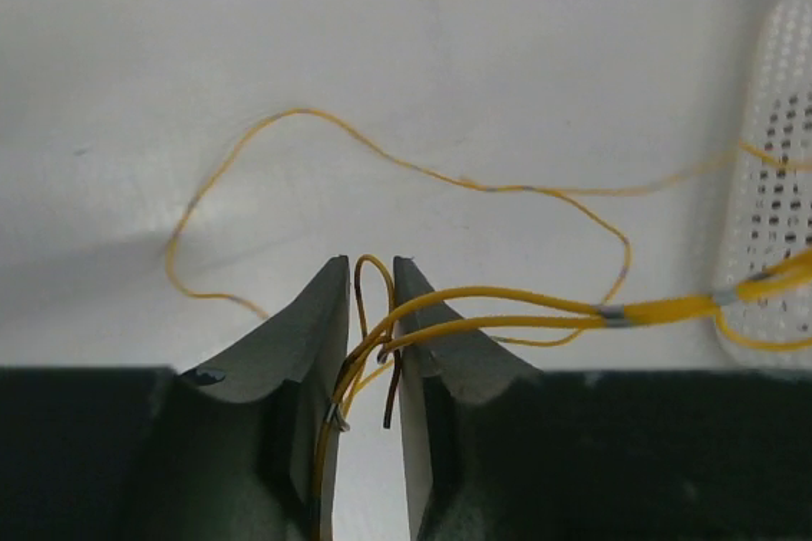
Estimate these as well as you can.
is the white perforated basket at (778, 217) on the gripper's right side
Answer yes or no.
yes
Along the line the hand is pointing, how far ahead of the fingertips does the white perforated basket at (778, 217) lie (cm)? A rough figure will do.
~16 cm
